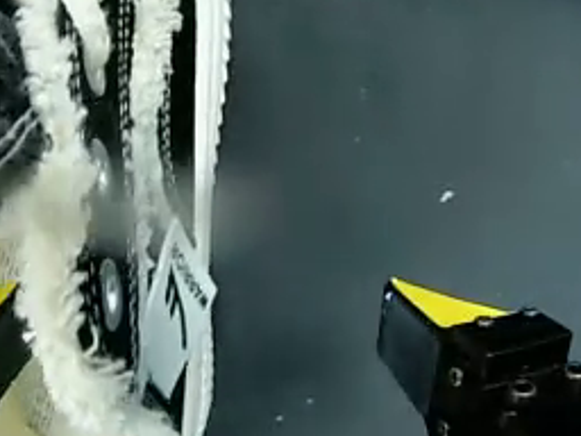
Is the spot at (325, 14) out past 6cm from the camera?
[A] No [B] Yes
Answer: [B]
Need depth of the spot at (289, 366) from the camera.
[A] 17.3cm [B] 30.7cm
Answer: [A]
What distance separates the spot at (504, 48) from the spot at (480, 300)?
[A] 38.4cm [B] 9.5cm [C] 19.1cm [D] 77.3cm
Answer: [B]
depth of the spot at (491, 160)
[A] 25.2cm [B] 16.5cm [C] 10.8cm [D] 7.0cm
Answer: [B]
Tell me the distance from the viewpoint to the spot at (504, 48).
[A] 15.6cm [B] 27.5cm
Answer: [A]
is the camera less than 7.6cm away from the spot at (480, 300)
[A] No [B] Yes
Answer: [A]
